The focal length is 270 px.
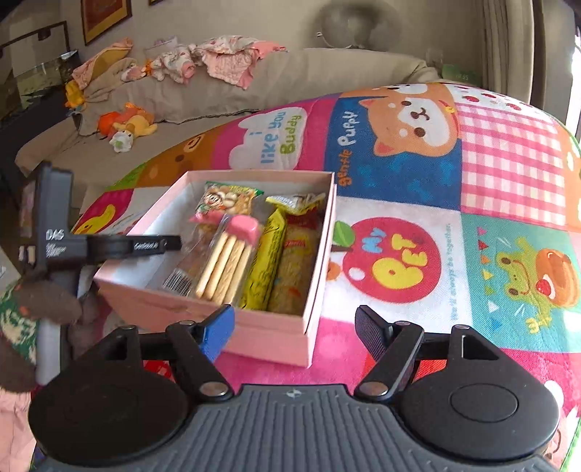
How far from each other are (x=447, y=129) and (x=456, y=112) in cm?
4.5

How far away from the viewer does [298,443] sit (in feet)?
0.133

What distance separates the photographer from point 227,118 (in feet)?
3.373

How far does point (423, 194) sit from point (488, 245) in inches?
4.43

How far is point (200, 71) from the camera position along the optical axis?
990mm

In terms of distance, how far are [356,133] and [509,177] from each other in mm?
238

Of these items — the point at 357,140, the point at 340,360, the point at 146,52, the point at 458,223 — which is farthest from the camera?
the point at 146,52

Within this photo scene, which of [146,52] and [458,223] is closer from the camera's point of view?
[458,223]

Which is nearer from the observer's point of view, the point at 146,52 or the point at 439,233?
the point at 439,233

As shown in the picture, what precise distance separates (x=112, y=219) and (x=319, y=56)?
2.926ft

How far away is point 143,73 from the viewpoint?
3.832 feet

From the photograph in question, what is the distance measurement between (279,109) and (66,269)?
413 mm

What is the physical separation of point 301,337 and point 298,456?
133 mm

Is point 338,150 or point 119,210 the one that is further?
point 119,210

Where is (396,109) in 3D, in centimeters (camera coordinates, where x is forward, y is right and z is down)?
(35.5, 15.7, -20.7)

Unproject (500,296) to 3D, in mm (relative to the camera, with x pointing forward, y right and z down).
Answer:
(227, 224, 55)

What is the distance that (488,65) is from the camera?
1.770 feet

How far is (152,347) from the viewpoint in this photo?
0.080 meters

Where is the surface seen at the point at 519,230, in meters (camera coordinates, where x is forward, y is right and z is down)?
(0.275, 0.308, -0.021)

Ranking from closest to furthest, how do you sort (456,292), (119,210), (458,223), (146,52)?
(456,292)
(458,223)
(119,210)
(146,52)

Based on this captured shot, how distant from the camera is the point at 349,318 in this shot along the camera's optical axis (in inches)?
9.21

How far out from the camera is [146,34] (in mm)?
1122

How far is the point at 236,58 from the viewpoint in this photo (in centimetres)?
92.1
